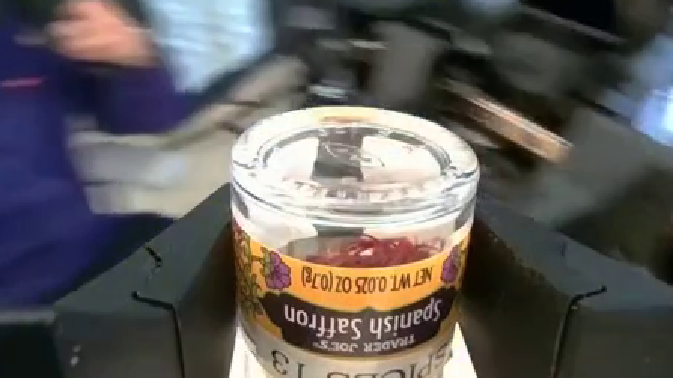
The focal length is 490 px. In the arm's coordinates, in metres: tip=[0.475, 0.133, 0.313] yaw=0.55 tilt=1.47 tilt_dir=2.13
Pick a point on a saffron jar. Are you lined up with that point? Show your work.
Saffron jar: at (354, 252)
Spot straight below the gripper: (349, 207)
Gap right in the picture ≈ -0.002 m
Gap up in the picture ≈ -0.035 m
Picture right, in the arm's axes = (cos(yaw), sin(yaw)) = (cos(0.55), sin(0.55)) = (0.853, 0.523)
Picture up, in the arm's axes = (-sin(yaw), cos(yaw)) = (-0.523, 0.853)
Move = gap right · picture right + gap up · picture up = -0.002 · (0.853, 0.523) + (-0.035) · (-0.523, 0.853) = (0.017, -0.031) m
New position = tip + move = (0.475, 0.133) + (0.017, -0.031) = (0.492, 0.102) m
Length of the move = √(0.017² + (-0.031)²) = 0.035 m
Lined up (within 0.02 m)? 0.035 ≥ 0.02, so no
